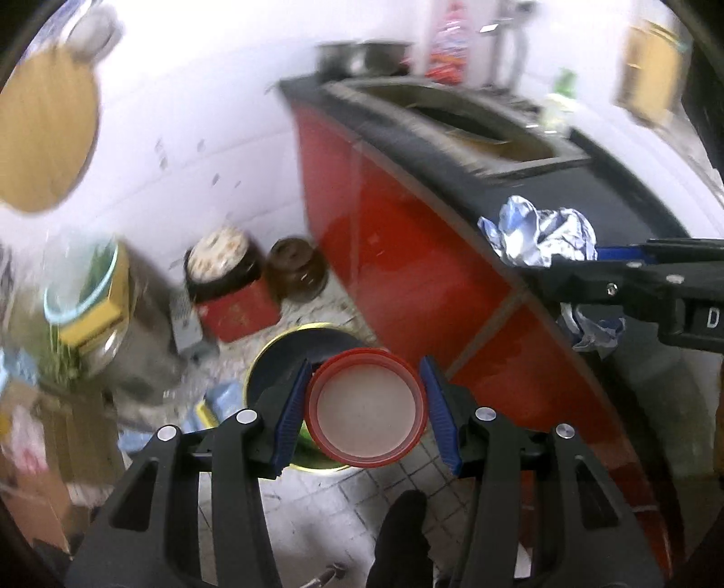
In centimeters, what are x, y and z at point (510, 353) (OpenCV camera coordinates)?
(20.9, 8.3, 34.8)

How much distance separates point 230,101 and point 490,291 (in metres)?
0.80

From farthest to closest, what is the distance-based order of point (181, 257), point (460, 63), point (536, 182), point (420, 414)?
point (181, 257) > point (460, 63) > point (536, 182) > point (420, 414)

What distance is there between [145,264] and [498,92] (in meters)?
1.25

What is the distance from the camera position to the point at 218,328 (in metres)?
0.86

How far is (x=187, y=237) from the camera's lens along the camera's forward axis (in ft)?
2.71

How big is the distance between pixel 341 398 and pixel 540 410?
0.36 m

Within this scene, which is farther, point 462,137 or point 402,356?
point 402,356

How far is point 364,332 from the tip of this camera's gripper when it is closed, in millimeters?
881

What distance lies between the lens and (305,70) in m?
0.61

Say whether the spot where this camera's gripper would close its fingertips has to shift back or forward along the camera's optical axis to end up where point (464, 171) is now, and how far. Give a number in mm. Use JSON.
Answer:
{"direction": "forward", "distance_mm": 162}

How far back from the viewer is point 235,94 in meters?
0.57

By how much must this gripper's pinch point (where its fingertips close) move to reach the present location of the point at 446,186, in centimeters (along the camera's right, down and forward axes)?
(9.2, -15.2, 14.9)

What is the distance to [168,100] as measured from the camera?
46.5cm

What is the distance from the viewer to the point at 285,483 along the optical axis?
701 millimetres

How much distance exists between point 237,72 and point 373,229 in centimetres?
59.6

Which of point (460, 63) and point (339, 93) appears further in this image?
point (460, 63)

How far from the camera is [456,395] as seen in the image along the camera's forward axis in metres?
0.09

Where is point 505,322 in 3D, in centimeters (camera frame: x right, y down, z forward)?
(18.9, 3.7, 33.4)

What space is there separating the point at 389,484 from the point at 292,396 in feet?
2.75

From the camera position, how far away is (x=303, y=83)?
1.799ft

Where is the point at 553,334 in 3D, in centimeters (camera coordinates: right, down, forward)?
(21.1, 4.5, 25.4)

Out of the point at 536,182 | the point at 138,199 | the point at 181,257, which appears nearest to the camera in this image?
the point at 536,182

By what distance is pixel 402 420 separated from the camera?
10.8 cm

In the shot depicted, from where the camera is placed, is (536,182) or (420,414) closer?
(420,414)

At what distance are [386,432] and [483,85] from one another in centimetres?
85.4

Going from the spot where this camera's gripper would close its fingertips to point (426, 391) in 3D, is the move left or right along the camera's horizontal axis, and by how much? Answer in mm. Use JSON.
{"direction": "right", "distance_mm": 27}
